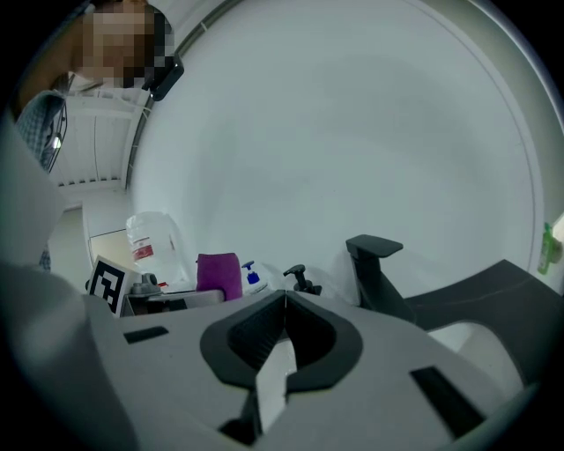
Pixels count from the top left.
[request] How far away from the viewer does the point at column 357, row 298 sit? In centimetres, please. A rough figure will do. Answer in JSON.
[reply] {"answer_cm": 28}
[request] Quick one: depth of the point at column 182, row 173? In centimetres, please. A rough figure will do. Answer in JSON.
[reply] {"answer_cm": 52}
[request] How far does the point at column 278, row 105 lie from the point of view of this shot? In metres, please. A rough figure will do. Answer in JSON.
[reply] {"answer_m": 0.28}
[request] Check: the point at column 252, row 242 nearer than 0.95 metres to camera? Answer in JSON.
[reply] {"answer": true}
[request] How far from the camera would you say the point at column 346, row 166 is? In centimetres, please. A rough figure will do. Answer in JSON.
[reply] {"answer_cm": 25}
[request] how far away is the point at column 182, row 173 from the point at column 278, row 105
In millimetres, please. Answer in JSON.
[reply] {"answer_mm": 525}
